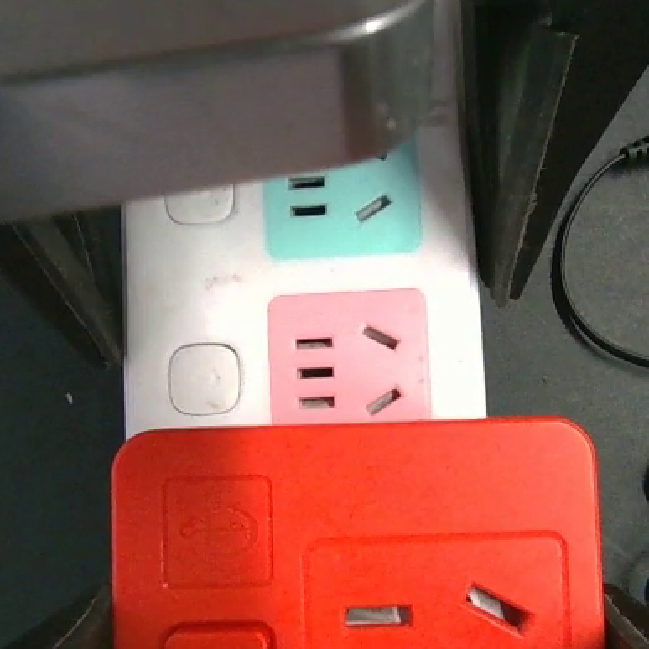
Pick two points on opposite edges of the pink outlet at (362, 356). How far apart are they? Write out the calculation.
Real span ~ 3.3 cm
Edges: (270, 360), (427, 354)
Apparent span = sqrt((427 - 270)**2 + (360 - 354)**2) = 157 px
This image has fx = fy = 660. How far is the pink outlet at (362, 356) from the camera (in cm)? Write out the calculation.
Depth = focal length * real span / apparent span = 660 * 3.3 / 157 = 13.9 cm
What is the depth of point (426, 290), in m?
0.138
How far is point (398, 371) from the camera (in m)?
0.136
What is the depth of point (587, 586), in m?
0.077
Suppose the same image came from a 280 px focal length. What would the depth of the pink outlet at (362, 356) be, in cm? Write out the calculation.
Depth = focal length * real span / apparent span = 280 * 3.3 / 157 = 5.9 cm
